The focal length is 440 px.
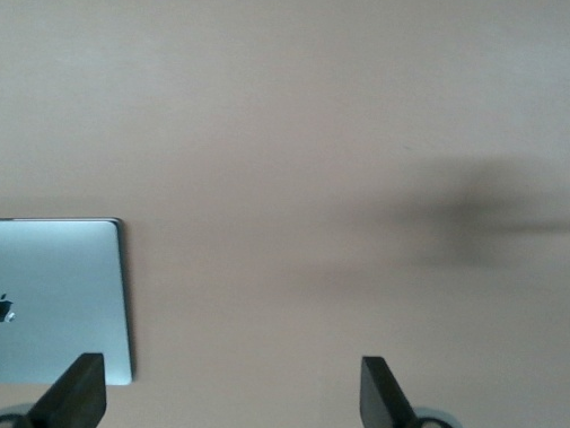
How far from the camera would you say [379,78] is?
474mm

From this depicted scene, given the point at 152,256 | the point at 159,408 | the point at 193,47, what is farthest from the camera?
the point at 159,408

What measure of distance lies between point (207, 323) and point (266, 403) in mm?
129

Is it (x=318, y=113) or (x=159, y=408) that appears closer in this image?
(x=318, y=113)

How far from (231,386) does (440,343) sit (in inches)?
10.26

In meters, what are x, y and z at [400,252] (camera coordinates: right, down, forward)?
(0.132, 0.044, 0.512)

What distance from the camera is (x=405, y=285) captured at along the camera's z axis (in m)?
0.520

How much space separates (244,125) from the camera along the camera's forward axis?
1.581ft

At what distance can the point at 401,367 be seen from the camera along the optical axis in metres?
0.541

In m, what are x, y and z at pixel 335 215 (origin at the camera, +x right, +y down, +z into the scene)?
(0.057, 0.001, 0.503)

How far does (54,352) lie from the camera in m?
0.528

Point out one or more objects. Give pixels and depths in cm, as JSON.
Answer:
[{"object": "laptop", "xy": [9, 299], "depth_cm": 51.4}]

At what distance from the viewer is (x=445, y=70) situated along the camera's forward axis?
18.61 inches

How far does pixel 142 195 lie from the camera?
497 millimetres

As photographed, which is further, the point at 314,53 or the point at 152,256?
the point at 152,256

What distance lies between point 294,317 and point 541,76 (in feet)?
1.257

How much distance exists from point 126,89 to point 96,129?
57 millimetres

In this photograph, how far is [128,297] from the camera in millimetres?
521
